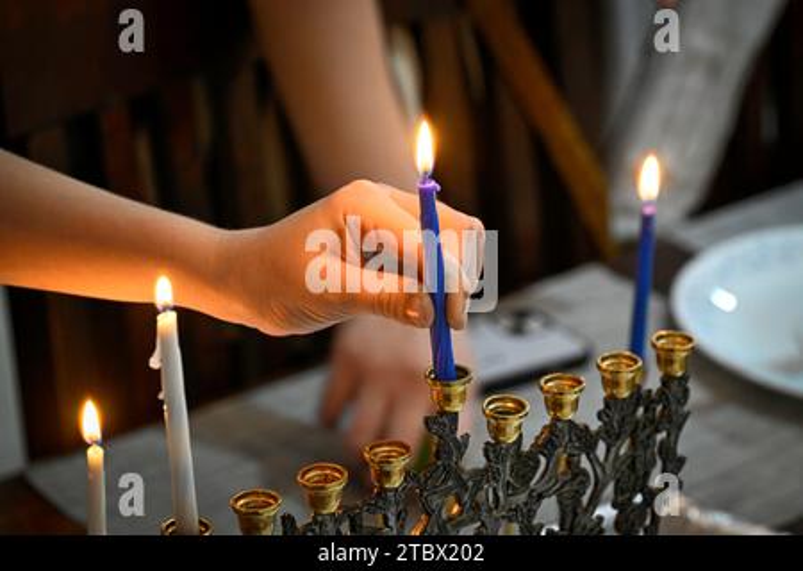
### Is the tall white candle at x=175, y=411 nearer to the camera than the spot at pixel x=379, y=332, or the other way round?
the tall white candle at x=175, y=411

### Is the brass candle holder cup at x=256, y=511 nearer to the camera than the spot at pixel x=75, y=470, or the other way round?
the brass candle holder cup at x=256, y=511

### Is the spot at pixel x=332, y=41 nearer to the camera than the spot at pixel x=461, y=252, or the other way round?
the spot at pixel x=461, y=252

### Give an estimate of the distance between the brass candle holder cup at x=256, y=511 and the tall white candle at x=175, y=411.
They're about 59 mm apart.

